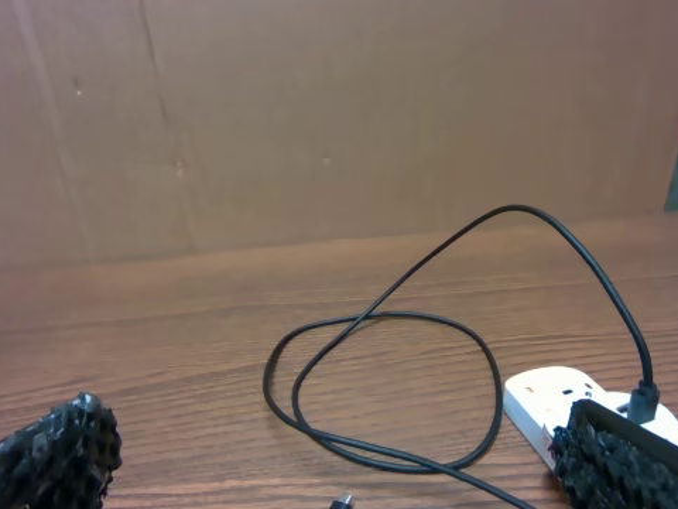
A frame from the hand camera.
If I'm looking through this camera, how far away is the surface at (x=415, y=40)? (in inches) No need to be exact. Digits only. 21
I'd like the distance from the camera to the surface at (x=674, y=185). (in inches) No need to be exact. Digits only. 25
Find the depth of the surface at (x=598, y=224). (in inches) No need to be exact. Digits only. 24
Can you tell how far the surface at (x=400, y=166) is from the camera? (in inches) No need to be exact. Digits only. 24
Along the viewing direction, how far away is the surface at (x=109, y=253)? (in inches) No need to be exact. Digits only. 25
Under 6.8 inches from the camera, the surface at (x=191, y=365)? Write 1 for yes and 0 for no. 0
How far off is the surface at (x=363, y=98) from whoever took this picture? (in inches) No need to be exact. Digits only. 22
